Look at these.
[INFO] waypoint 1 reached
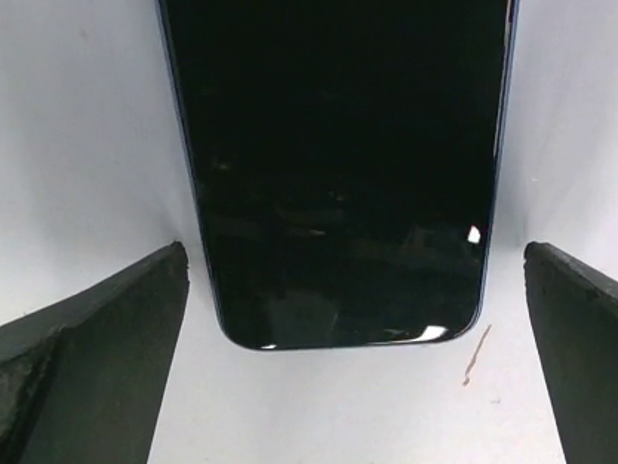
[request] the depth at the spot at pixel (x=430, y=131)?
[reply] 0.125 m.
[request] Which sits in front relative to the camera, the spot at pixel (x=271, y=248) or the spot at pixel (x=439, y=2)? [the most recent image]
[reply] The spot at pixel (x=439, y=2).
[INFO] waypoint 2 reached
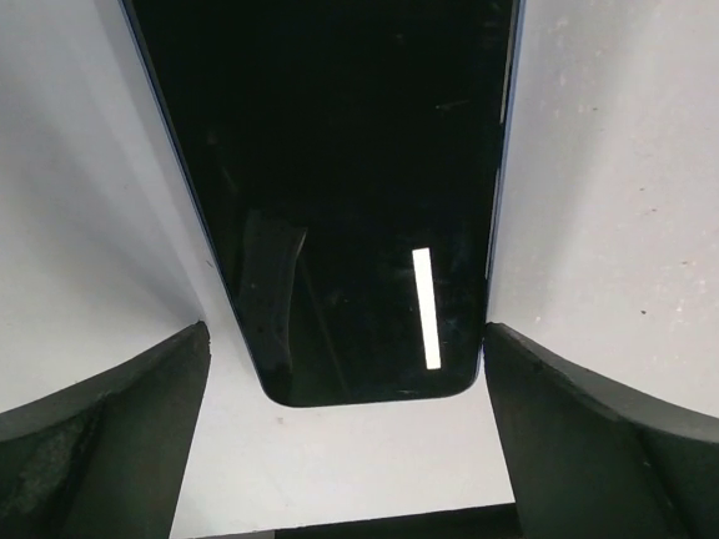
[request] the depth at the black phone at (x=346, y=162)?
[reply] 0.109 m.
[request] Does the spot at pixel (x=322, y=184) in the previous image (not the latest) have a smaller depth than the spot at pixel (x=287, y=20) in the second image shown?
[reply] No.
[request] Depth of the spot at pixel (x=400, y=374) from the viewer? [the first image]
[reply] 0.178 m.
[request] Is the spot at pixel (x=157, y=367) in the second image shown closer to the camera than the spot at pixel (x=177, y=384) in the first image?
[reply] Yes.
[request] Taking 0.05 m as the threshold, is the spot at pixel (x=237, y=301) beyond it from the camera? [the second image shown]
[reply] Yes.
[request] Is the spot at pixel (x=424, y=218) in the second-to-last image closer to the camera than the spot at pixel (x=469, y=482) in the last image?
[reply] Yes.
